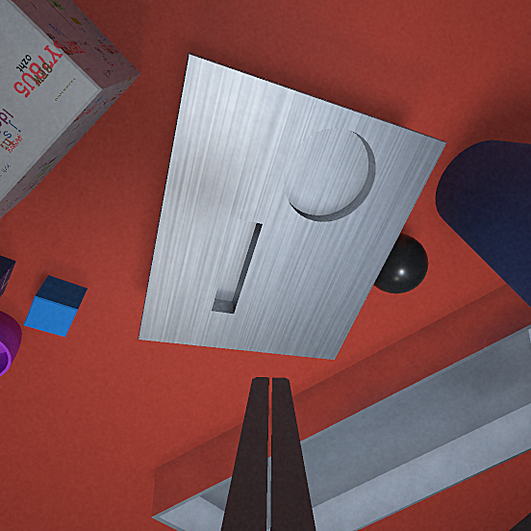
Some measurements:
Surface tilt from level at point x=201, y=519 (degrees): 90
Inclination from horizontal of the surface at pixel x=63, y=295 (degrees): 90
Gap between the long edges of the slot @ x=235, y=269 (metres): 0.014
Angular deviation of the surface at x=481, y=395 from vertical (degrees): 90
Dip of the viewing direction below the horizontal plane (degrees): 58
